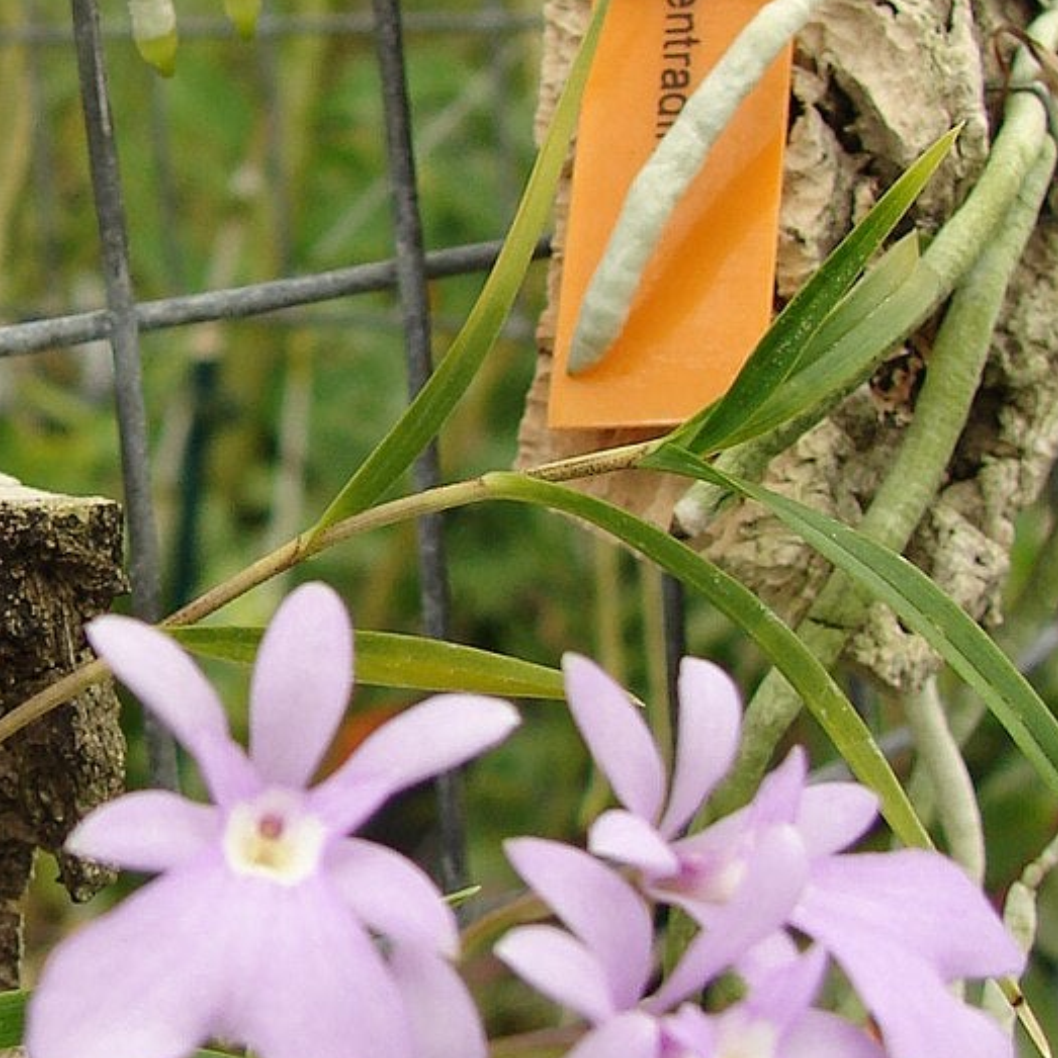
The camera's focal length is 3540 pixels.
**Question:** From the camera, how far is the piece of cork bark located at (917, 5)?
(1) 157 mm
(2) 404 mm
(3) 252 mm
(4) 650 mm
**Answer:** 3

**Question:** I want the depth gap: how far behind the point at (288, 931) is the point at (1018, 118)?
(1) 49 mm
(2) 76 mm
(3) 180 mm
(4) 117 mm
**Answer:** 2

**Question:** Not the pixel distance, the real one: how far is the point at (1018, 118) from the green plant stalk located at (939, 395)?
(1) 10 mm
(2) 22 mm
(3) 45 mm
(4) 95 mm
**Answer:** 2

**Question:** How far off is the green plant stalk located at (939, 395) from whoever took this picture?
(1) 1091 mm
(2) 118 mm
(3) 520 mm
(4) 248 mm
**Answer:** 4

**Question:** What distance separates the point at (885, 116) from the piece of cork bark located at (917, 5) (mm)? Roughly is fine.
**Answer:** 8 mm

